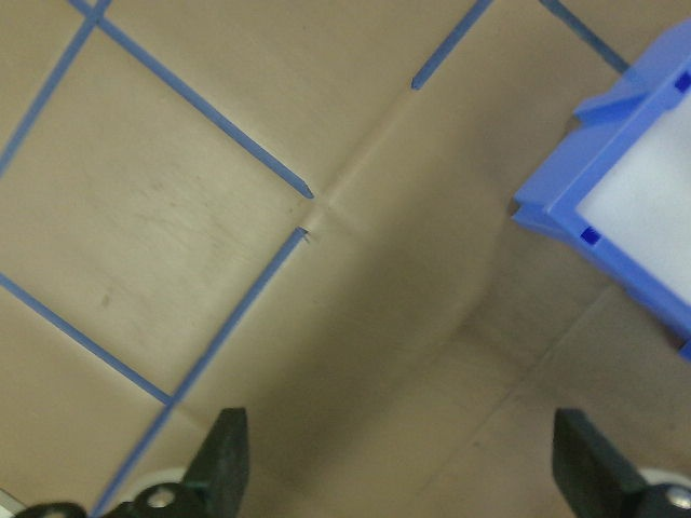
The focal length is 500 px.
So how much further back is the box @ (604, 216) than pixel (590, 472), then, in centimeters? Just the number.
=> 29.4
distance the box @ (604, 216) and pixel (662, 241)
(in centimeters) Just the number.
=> 5.3
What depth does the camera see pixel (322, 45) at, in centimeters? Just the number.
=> 39.3
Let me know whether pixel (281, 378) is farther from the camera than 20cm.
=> yes
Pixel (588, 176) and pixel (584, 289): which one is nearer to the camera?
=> pixel (588, 176)
